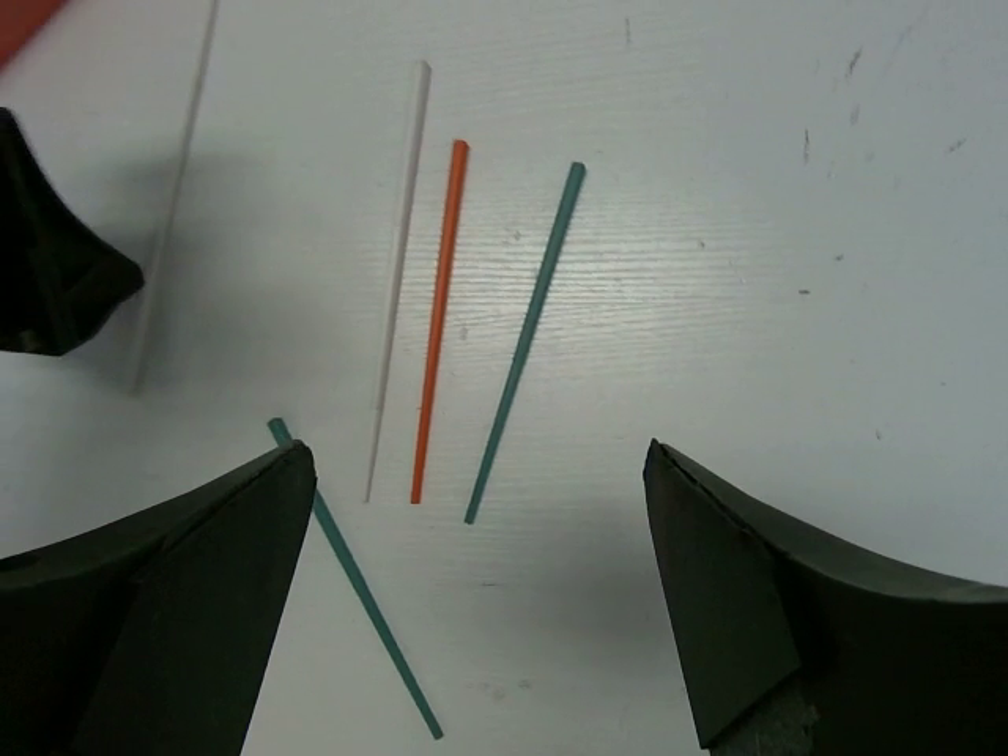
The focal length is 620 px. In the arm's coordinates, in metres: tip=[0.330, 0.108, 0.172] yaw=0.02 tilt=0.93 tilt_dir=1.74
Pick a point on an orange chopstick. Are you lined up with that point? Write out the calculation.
Orange chopstick: pixel (460, 150)
Where the gripper would land, going straight down: (554, 431)
Offset right in the image ~ -0.048 m
Offset up in the image ~ 0.144 m
Image right, in the arm's axes = (cos(yaw), sin(yaw)) = (cos(0.02), sin(0.02)) = (1.000, 0.020)
Image up, in the arm's axes = (-sin(yaw), cos(yaw)) = (-0.020, 1.000)
Move = offset right * image right + offset up * image up = -0.048 * (1.000, 0.020) + 0.144 * (-0.020, 1.000) = (-0.051, 0.143) m
New position = tip + move = (0.330, 0.108) + (-0.051, 0.143) = (0.279, 0.251) m
Distance to move = sqrt((-0.051)**2 + 0.143**2) = 0.152 m
Lined up (within 0.02 m)? 0.152 >= 0.02, so no
